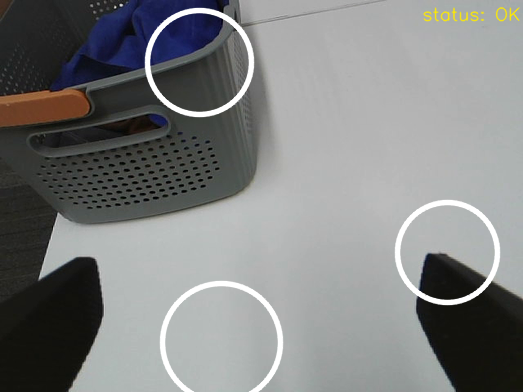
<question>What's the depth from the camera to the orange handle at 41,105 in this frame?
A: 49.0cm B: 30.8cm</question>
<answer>B</answer>
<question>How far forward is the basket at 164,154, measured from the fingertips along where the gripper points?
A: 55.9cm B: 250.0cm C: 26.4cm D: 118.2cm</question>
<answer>C</answer>
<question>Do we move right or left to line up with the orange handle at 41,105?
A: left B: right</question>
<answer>A</answer>
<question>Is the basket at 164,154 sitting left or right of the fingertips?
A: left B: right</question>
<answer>A</answer>
